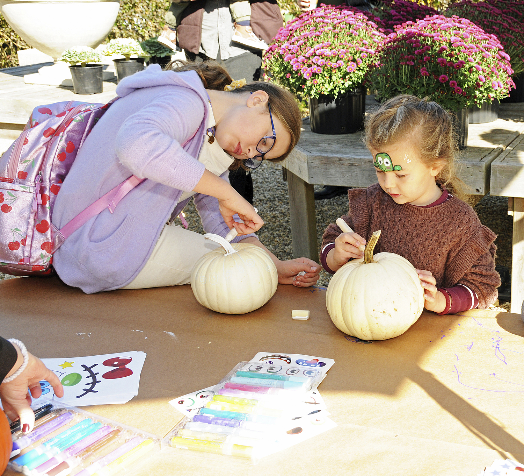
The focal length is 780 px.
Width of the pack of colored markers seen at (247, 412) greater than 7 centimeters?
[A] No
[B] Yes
B
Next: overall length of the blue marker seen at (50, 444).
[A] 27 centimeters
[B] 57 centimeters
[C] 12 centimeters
C
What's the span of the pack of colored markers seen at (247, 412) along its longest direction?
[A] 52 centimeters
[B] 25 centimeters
B
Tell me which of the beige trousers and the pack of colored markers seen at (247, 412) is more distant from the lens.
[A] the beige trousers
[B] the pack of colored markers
A
